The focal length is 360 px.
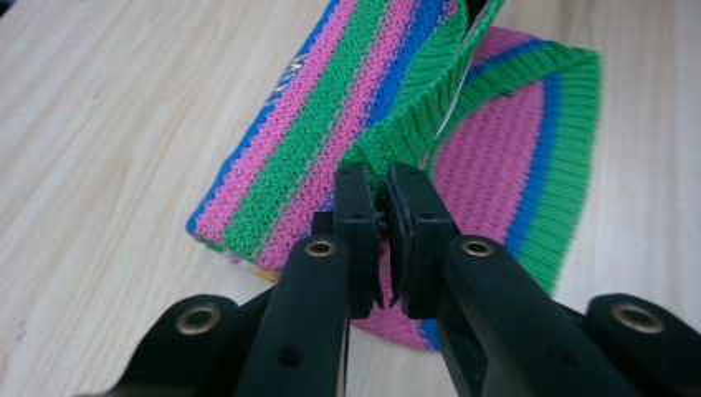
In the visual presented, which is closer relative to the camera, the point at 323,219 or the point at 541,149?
the point at 323,219

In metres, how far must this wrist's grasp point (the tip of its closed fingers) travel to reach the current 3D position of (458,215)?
0.057

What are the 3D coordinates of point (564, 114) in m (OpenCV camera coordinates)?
(0.101, -0.040, 0.168)

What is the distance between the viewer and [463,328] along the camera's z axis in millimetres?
73

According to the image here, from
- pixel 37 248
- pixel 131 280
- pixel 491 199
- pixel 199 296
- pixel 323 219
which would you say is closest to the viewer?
pixel 199 296

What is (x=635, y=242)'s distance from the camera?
13.9cm

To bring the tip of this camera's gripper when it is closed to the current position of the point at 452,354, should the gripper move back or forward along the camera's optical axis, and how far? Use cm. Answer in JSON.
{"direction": "back", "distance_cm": 3.7}

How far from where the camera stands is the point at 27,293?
7.44 inches

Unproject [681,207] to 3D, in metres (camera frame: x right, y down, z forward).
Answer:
(0.131, 0.003, 0.141)

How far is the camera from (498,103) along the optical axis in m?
0.177

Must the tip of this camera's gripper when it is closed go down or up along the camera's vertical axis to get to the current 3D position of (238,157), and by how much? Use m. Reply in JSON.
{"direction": "up", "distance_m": 0.020}

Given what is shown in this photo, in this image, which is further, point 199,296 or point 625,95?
point 625,95

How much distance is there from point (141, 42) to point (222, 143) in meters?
0.135

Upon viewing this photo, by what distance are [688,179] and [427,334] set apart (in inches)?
4.88

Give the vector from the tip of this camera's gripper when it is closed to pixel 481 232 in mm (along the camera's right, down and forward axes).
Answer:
(45, 12, 39)

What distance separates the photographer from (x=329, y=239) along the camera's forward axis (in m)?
0.077

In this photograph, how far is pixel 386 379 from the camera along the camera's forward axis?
0.135 meters

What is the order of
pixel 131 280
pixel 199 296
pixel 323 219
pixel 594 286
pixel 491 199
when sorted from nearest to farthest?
pixel 199 296, pixel 323 219, pixel 594 286, pixel 491 199, pixel 131 280

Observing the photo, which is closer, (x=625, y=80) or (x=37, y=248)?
(x=625, y=80)

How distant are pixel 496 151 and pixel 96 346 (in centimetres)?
20.8

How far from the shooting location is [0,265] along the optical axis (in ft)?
0.660

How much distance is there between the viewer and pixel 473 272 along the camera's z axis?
0.066 m

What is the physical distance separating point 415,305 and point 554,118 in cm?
13.3

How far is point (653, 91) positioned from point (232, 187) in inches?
7.71

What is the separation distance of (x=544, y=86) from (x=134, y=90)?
0.256m

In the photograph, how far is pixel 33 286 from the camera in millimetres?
190

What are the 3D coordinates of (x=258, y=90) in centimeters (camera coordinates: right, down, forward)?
(-5.7, -6.7, 22.0)
